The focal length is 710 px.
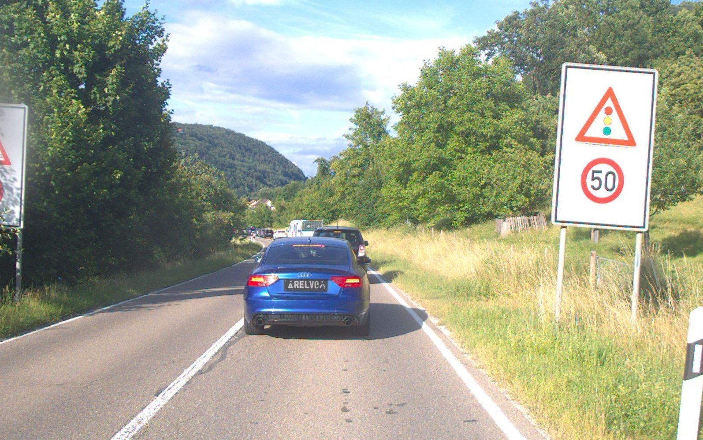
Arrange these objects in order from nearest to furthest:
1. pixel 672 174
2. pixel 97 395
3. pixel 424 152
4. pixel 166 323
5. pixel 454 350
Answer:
pixel 97 395
pixel 454 350
pixel 166 323
pixel 672 174
pixel 424 152

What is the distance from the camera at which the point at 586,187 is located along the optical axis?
925 centimetres

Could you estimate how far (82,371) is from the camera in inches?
293

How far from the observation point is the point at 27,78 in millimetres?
16857

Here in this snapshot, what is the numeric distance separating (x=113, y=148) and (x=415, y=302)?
8.84 metres

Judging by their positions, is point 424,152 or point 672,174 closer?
point 672,174

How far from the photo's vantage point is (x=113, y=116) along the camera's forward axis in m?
18.2

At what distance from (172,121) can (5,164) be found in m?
8.98

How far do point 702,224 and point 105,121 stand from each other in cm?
2332

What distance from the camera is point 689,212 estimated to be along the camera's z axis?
101 ft

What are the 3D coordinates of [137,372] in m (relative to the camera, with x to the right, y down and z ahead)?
(-2.25, 1.52, 7.47)

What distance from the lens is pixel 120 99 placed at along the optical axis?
17860 mm

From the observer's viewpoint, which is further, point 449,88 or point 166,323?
point 449,88

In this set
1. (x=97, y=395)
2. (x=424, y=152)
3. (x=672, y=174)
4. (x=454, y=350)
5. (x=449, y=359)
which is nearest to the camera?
(x=97, y=395)

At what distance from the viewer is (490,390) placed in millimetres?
6881

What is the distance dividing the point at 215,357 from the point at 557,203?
4.74 metres

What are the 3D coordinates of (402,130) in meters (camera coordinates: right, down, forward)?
(3.40, -5.67, 47.34)

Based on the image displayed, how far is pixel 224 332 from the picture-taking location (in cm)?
1044

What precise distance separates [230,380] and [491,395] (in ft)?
8.46

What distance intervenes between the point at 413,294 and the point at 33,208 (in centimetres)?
855

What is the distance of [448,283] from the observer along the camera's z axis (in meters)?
17.9

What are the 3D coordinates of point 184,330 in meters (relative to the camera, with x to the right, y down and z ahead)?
(-2.50, 1.57, 10.63)

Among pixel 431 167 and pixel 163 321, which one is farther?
pixel 431 167
